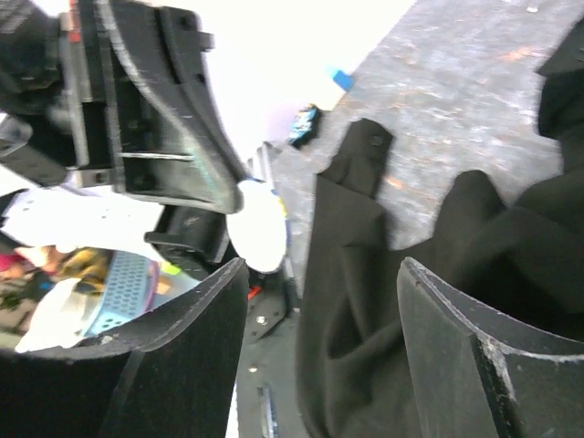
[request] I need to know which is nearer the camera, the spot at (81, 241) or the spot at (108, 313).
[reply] the spot at (81, 241)
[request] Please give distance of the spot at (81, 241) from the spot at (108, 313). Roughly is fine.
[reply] about 30 cm
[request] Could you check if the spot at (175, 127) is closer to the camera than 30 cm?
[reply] yes
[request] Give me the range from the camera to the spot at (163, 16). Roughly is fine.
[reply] about 21 cm
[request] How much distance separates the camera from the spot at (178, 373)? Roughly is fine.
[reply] about 8 cm
